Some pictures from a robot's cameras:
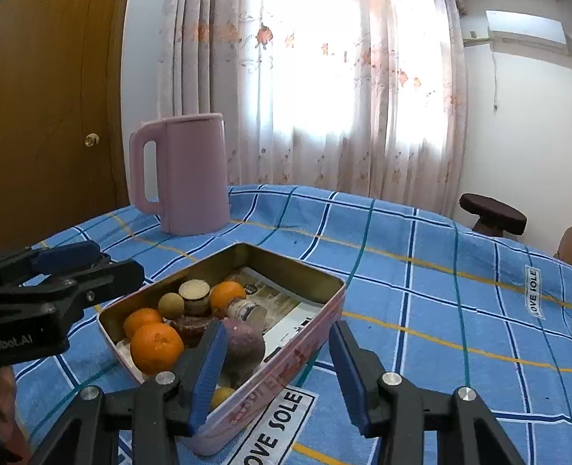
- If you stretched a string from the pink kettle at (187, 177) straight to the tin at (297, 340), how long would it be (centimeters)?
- Around 34.2 centimeters, point to point.
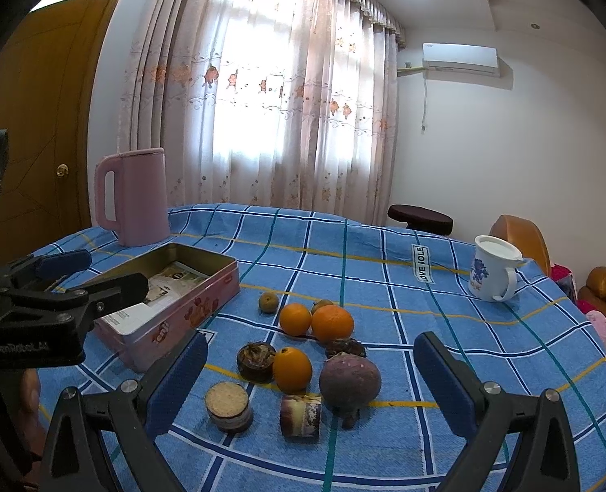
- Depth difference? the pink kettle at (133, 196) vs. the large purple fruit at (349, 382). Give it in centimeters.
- The pink kettle at (133, 196) is farther by 27.8 centimeters.
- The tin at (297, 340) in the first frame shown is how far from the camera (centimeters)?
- I'd say 18.3 centimeters.
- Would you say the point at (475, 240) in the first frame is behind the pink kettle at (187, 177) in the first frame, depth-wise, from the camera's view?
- No.
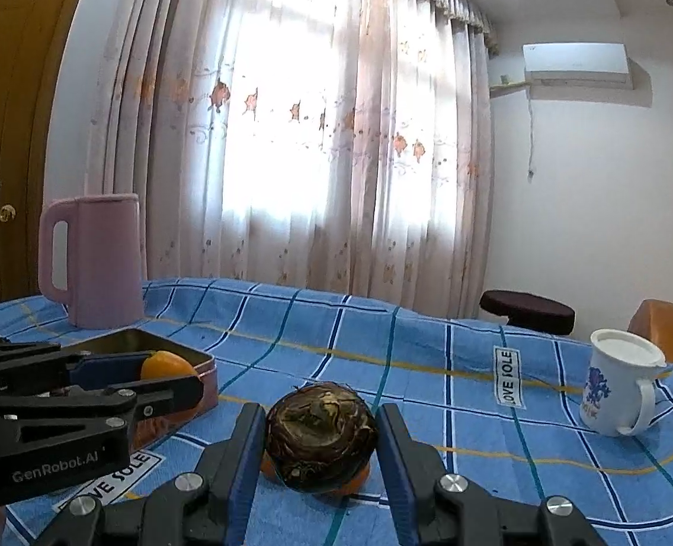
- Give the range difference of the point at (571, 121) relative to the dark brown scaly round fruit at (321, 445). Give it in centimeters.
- It's 187.6 centimeters deeper.
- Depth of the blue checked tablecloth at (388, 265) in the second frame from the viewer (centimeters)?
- Roughly 44.8 centimeters from the viewpoint.
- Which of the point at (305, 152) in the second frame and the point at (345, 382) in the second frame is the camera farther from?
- The point at (305, 152) in the second frame is further.
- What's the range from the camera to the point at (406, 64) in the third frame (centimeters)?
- Approximately 172.7 centimeters.
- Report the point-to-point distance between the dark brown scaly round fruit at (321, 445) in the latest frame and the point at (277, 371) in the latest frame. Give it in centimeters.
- Just about 31.8 centimeters.
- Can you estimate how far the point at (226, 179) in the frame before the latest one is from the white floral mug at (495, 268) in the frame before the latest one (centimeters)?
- About 125.8 centimeters apart.
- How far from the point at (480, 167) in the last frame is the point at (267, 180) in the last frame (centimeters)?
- Around 159.7 centimeters, point to point.
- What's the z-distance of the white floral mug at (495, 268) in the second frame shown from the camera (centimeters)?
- The white floral mug at (495, 268) in the second frame shown sits about 32.4 centimeters away.
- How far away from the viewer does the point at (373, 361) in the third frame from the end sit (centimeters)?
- The point at (373, 361) in the third frame from the end sits about 8.2 centimeters away.
